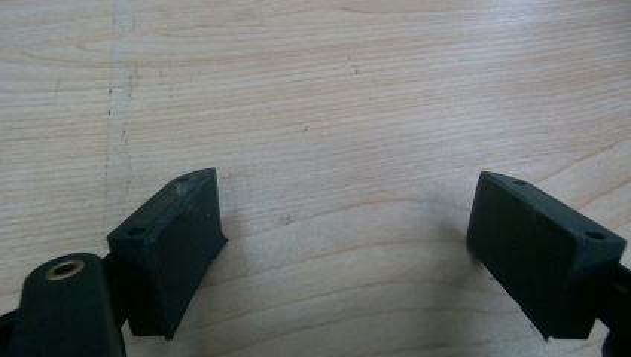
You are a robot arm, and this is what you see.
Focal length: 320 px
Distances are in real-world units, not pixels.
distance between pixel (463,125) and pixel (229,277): 3.9in
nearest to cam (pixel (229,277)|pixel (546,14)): Pixel (229,277)
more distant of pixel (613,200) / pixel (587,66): Pixel (587,66)
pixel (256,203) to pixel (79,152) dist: 2.7in
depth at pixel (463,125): 4.8in
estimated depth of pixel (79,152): 4.6in
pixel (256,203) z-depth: 4.2in
